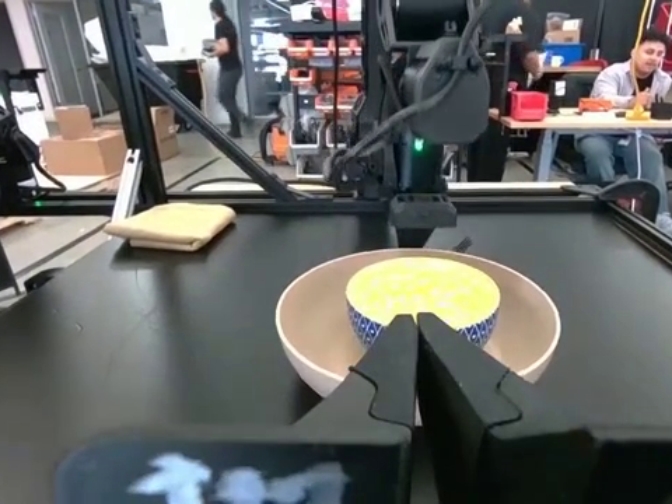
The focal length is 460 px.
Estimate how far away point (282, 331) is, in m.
0.312
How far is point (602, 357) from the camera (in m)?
0.376
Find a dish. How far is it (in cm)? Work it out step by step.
Position in the image: (424, 291)
Edges: (347, 301), (499, 301)
Apparent size = 499 − 347 = 152 px
Physical size ≈ 11.1 cm
Distance from the camera = focal length × physical size ÷ apparent size = 460 × 11.1 ÷ 152 = 33.6 cm
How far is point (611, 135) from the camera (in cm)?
231.7
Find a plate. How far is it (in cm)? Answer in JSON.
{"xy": [521, 315], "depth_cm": 36.6}
